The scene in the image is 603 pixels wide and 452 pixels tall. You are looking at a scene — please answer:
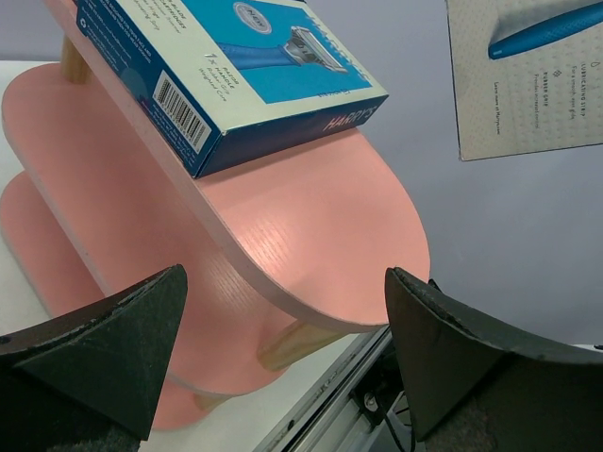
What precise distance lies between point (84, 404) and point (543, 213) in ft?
2.698

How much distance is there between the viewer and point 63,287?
16.90 inches

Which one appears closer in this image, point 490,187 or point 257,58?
point 257,58

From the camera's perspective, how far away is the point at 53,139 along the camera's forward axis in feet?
1.115

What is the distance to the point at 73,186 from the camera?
0.326 meters

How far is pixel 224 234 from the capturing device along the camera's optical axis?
0.609ft

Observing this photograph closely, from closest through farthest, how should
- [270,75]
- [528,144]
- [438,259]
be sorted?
[270,75], [528,144], [438,259]

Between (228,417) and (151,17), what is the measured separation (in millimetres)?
464

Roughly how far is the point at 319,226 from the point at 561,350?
0.160 meters

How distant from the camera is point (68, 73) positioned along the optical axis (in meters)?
0.381

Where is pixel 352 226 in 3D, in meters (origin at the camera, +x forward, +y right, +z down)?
(0.240, 0.033, 0.000)

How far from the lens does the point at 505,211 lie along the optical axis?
755mm

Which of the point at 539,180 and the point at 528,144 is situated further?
the point at 539,180

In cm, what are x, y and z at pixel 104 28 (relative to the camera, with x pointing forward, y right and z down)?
(18.4, -9.9, -9.9)

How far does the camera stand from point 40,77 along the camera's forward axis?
0.368 metres

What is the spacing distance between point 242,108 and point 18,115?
0.912ft

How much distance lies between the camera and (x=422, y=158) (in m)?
0.824

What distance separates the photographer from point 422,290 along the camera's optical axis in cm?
11.3

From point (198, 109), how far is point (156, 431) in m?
0.410

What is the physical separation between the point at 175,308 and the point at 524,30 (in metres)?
0.259

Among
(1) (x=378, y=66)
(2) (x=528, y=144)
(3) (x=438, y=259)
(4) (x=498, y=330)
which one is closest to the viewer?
(4) (x=498, y=330)

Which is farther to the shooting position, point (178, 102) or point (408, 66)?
point (408, 66)

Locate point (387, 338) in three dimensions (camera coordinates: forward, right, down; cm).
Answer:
(71.0, 16.5, 21.6)
